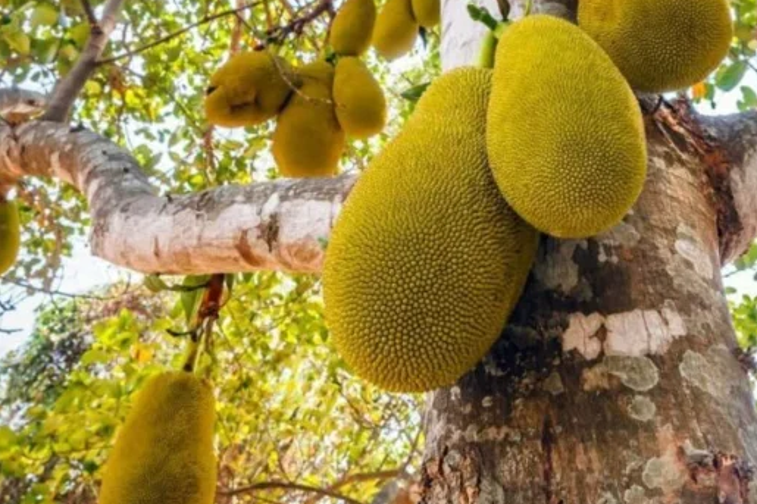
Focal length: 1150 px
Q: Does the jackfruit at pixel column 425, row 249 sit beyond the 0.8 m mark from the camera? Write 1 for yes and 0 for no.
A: 1
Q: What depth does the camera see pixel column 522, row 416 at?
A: 1.44 m.
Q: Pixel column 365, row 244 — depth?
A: 1.47 m.
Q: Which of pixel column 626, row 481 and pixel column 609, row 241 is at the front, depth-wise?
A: Pixel column 626, row 481.
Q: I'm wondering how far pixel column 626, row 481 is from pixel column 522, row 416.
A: 0.16 m.
